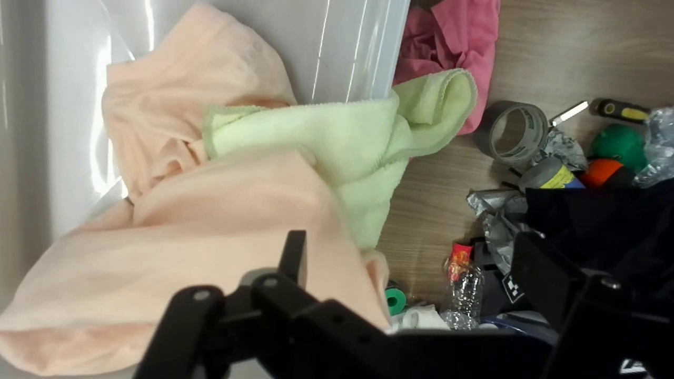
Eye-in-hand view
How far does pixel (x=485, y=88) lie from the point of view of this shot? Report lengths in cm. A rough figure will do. 52 cm, roughly.
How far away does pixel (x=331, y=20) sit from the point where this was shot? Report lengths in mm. I'd estimate 272 mm.
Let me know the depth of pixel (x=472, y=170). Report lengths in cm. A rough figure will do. About 61 cm.
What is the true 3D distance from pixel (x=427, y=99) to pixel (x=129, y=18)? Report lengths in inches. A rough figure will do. They're about 8 in apart.
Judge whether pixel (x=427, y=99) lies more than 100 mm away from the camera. Yes
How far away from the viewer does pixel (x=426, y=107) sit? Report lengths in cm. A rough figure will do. The camera is 27 cm from pixel (x=426, y=107).
